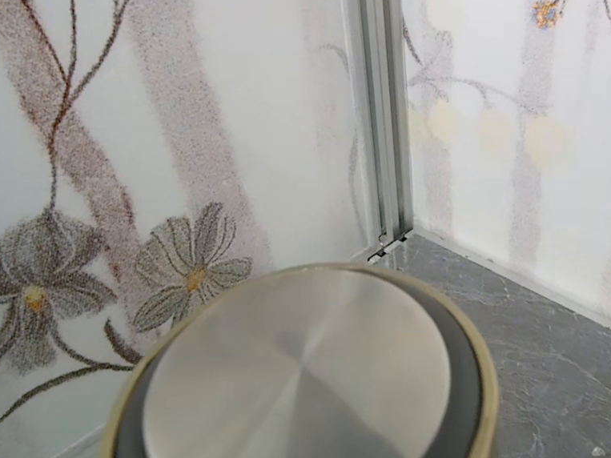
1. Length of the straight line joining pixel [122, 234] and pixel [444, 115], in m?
0.267 meters
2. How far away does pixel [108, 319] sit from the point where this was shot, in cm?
41.6 centimeters
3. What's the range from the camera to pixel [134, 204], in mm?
398 millimeters
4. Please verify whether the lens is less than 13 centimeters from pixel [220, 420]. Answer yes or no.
yes
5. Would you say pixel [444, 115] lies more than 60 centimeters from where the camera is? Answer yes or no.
no
